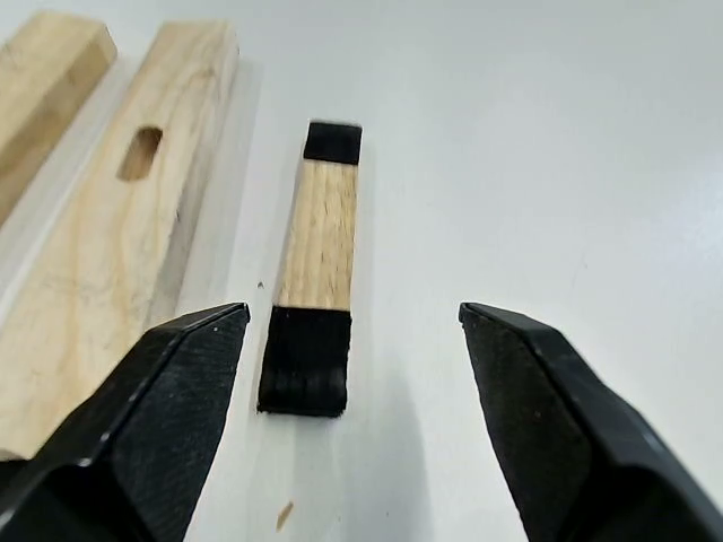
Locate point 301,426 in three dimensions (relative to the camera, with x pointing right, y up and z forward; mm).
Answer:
(-19, -44, 113)

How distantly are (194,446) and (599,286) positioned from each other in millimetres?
159

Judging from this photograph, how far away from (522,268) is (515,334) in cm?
8.7

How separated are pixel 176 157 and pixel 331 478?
0.423ft

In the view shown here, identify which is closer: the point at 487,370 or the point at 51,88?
the point at 487,370

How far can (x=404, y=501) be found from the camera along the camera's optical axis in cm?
10.4

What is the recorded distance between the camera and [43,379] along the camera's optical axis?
93mm

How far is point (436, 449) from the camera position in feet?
0.371

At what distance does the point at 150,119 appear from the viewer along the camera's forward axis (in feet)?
0.459

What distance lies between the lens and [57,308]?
103 mm

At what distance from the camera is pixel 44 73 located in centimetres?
14.7

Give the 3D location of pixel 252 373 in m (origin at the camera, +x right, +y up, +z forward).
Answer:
(-0.036, -0.028, 0.118)

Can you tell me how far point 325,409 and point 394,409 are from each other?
2.4cm

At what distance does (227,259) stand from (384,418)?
8.6cm

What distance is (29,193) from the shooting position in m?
0.141

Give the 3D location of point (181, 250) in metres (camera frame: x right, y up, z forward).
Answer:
(-0.066, 0.016, 0.128)

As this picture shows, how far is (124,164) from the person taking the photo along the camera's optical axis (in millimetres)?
131

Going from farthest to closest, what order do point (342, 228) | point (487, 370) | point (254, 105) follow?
point (254, 105) > point (342, 228) > point (487, 370)

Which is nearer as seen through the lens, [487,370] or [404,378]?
[487,370]

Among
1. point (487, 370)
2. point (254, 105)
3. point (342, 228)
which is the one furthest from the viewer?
point (254, 105)

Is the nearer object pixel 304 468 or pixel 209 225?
pixel 304 468

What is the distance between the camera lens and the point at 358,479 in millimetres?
106

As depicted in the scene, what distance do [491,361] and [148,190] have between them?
5.05 inches
